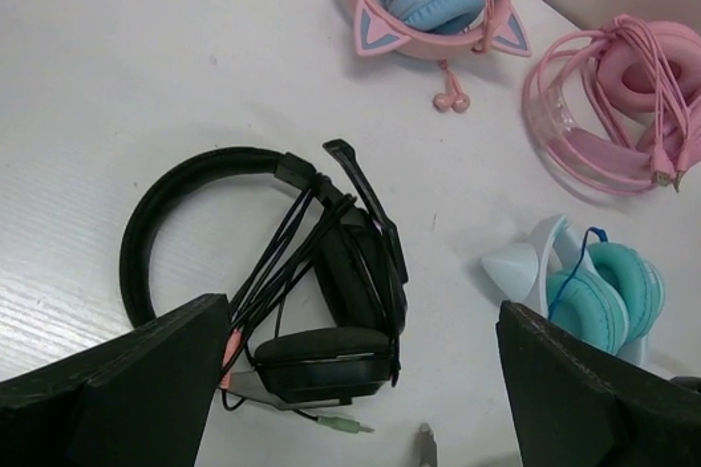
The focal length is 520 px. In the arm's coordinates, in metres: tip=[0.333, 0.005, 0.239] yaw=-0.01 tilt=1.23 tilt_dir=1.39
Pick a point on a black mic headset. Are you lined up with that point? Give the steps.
Black mic headset: pixel (349, 276)
Where the gripper would land if lowered straight down: (216, 369)
Gap right in the image: about 0.064 m
Gap up in the image: about 0.057 m
Image right, in the arm's axes = (cos(yaw), sin(yaw)) = (cos(-0.01), sin(-0.01)) = (1.000, -0.010)
Image up, in the arm's axes = (-sin(yaw), cos(yaw)) = (0.010, 1.000)
Move = gap right * image right + gap up * image up = 0.064 * (1.000, -0.010) + 0.057 * (0.010, 1.000) = (0.065, 0.056) m
Goal = tip + move = (0.333, 0.005) + (0.065, 0.056) = (0.398, 0.061) m
Distance to move = sqrt(0.065^2 + 0.056^2) = 0.086 m
Lined up (within 0.02 m)? 0.086 >= 0.02, so no
